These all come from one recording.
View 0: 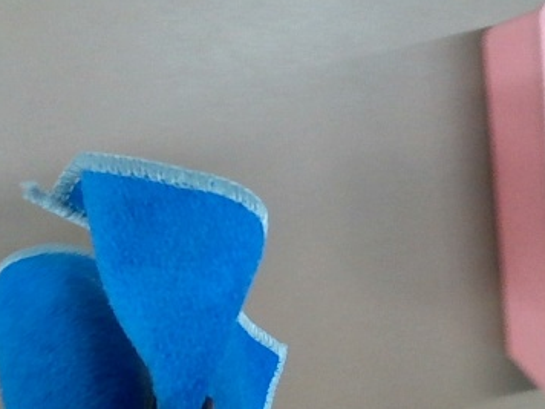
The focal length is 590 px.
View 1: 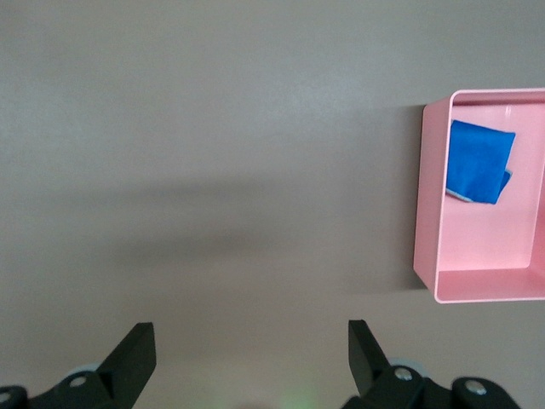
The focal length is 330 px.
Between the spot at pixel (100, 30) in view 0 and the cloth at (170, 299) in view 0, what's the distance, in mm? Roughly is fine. 378 mm
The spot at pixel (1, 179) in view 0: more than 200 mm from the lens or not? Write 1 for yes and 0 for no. 1
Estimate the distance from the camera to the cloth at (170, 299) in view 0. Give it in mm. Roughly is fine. 144 mm
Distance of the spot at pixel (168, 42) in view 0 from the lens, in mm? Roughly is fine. 476 mm
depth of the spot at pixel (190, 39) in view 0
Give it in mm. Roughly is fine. 478 mm
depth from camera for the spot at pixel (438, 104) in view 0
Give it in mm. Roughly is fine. 519 mm
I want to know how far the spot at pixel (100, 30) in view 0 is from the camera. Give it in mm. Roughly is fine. 466 mm
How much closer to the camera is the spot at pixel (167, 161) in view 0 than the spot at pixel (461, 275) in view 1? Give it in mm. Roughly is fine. 107 mm
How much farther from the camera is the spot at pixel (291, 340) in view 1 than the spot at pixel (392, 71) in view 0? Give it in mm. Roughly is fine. 136 mm
